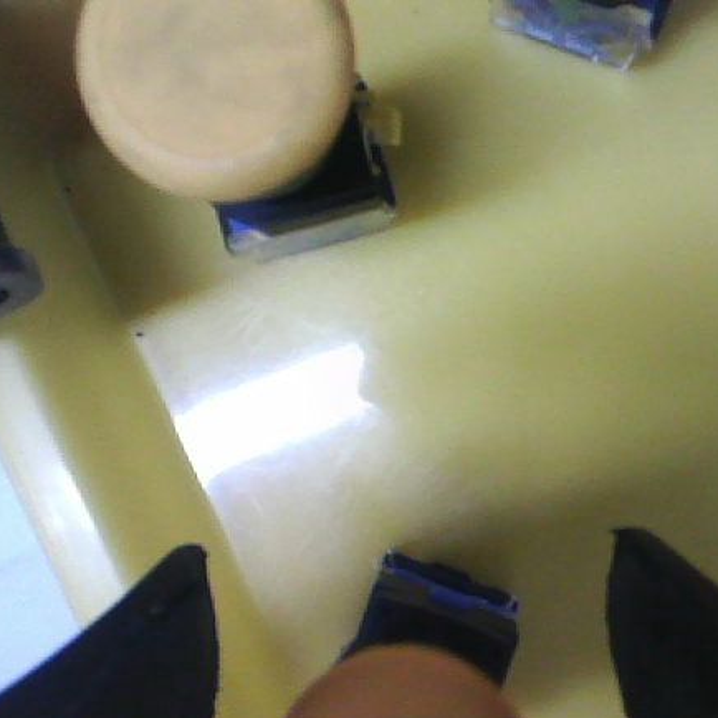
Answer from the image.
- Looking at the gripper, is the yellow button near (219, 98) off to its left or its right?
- left
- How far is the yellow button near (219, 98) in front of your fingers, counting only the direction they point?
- 20 millimetres
